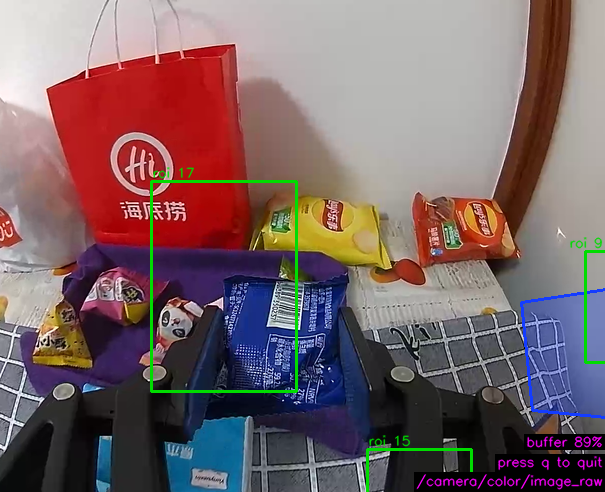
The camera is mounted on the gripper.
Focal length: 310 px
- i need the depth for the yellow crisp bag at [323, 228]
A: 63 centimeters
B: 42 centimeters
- B
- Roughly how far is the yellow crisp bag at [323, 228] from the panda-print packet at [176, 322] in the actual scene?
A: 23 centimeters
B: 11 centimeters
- A
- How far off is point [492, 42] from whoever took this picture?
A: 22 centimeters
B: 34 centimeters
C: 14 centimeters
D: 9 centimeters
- B
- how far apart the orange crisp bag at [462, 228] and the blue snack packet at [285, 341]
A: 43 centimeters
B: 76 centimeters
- A
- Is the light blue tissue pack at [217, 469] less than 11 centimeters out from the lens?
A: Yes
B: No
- B
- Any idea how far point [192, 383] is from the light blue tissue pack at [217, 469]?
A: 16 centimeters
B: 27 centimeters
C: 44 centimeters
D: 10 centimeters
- A
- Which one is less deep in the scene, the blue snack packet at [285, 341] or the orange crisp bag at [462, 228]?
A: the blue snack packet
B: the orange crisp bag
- A
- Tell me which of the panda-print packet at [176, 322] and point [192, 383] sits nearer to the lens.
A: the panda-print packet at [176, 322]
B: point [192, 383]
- B
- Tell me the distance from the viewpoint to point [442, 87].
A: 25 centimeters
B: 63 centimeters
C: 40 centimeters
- C
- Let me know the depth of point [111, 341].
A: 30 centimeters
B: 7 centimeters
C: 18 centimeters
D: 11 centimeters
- A
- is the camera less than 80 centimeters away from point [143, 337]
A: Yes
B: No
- A
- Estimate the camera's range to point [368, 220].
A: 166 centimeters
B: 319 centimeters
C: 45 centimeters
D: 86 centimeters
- C
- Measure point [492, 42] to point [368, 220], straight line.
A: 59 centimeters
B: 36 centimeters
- B
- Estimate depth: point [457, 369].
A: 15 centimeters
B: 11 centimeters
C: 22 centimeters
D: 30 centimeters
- D
